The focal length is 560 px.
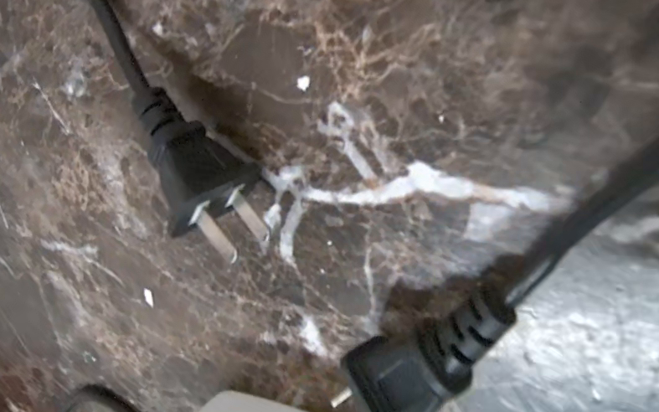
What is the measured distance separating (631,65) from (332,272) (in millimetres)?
94

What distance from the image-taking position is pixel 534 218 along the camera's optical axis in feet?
0.396

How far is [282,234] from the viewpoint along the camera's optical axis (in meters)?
0.171

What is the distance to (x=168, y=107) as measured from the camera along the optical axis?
16.3 centimetres

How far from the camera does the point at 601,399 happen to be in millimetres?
129

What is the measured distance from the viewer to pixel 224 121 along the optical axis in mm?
167

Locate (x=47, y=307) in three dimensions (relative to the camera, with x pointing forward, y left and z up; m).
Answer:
(0.295, 0.143, -0.047)

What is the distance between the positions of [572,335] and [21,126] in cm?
22.5

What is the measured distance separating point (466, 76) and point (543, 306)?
5.2 centimetres

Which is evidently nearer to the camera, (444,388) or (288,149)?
(444,388)

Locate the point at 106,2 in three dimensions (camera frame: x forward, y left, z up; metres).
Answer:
(0.171, 0.069, 0.059)

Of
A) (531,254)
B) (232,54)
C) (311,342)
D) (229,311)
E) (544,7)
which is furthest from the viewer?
(229,311)

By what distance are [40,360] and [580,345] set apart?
0.301 m

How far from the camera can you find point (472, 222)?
0.427ft

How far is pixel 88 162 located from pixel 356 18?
139mm

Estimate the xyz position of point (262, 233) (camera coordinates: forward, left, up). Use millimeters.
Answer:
(176, 20, -7)

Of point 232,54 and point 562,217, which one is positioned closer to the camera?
point 562,217

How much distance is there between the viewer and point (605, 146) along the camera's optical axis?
106mm

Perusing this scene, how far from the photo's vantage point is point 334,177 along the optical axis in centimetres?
15.0

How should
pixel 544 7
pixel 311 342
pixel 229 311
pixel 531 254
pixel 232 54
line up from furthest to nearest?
1. pixel 229 311
2. pixel 311 342
3. pixel 232 54
4. pixel 531 254
5. pixel 544 7

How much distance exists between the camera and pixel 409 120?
129 millimetres

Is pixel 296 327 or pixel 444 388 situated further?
pixel 296 327

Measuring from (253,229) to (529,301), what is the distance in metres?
0.086
